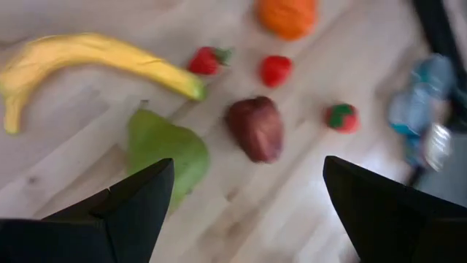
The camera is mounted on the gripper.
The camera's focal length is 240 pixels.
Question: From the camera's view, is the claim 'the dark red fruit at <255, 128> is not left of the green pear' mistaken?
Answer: no

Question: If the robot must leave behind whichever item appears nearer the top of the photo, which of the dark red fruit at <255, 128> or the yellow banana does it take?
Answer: the dark red fruit

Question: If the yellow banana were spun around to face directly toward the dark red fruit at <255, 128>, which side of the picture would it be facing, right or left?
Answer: right

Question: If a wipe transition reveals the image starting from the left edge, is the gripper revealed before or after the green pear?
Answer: after

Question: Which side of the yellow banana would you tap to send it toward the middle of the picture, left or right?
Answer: left

